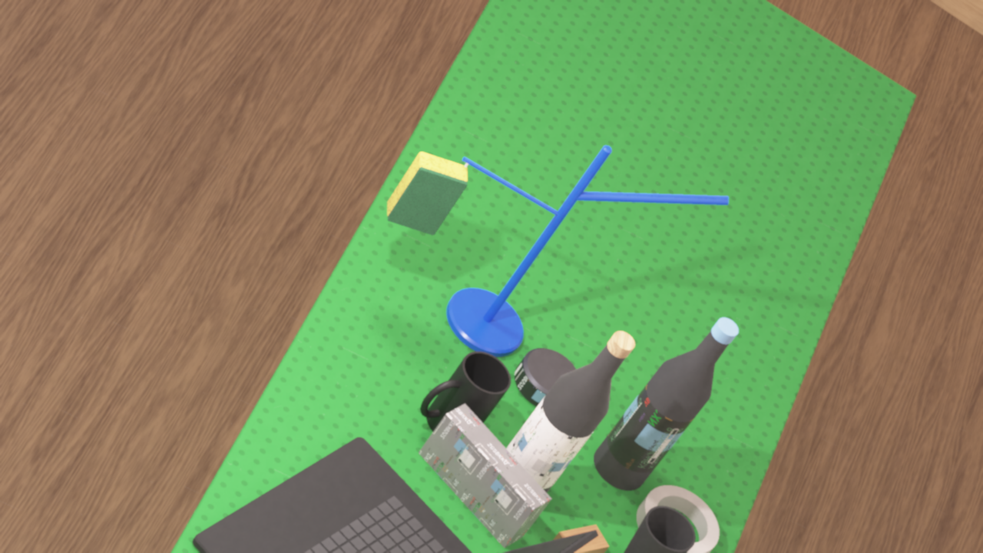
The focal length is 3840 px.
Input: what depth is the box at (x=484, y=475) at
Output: approx. 15.9 feet
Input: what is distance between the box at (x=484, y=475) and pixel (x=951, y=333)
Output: approx. 7.9 feet
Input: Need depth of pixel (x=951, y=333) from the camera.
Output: approx. 23.3 feet
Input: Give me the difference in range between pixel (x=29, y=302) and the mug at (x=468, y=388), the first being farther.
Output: approx. 3.9 feet
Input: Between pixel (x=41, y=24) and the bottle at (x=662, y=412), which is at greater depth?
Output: pixel (x=41, y=24)
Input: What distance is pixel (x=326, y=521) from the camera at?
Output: approx. 15.6 feet
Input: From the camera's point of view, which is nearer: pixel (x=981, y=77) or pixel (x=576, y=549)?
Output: pixel (x=576, y=549)
